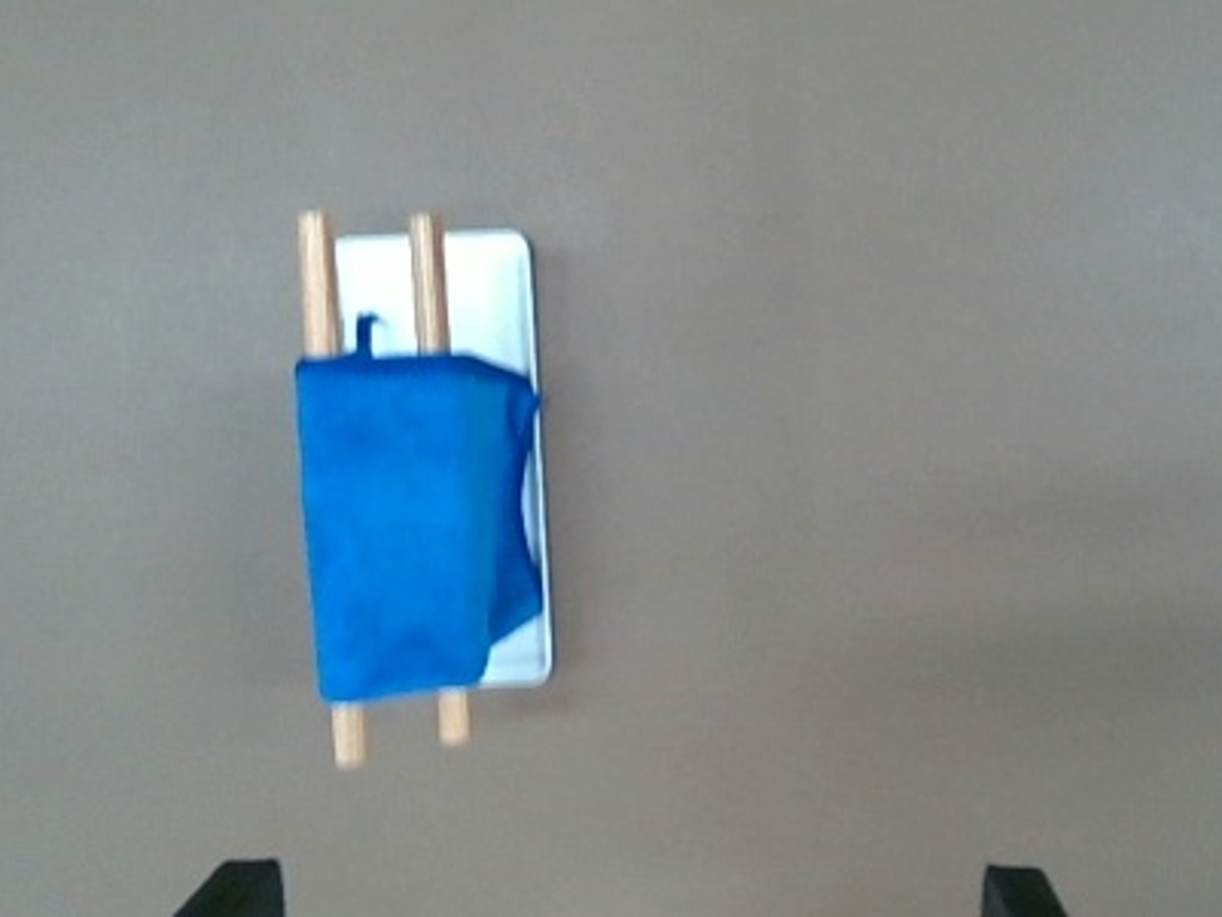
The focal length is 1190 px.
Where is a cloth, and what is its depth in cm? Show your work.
Pixel: (415, 446)
Edge pixels: (414, 357), (436, 686)
Size in the image = √((436 − 414)² + (686 − 357)²) = 330 px
Actual size ≈ 14.5 cm
Distance from the camera = focal length × actual size / size in the image = 1190 × 14.5 / 330 = 52.3 cm
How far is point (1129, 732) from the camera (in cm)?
63.7
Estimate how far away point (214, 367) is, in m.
0.624
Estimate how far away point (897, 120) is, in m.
0.607
